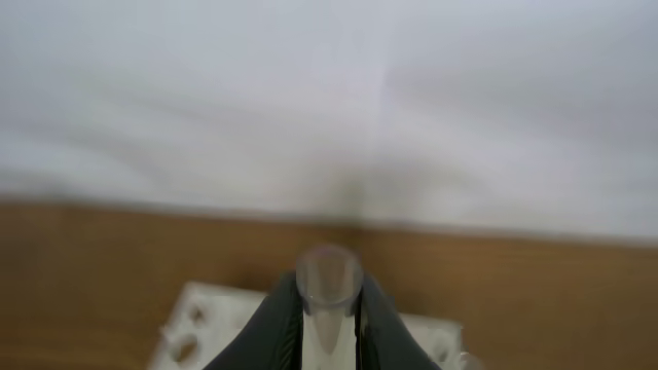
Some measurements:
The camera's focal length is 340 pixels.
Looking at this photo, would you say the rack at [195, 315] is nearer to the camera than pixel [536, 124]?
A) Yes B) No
A
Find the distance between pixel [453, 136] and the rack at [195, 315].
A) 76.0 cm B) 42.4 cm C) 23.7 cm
C
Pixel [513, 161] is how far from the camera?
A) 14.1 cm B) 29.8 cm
B
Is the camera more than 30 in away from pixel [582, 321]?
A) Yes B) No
B
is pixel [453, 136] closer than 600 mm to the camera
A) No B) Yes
B
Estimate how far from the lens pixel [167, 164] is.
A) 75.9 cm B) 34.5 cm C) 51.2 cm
B
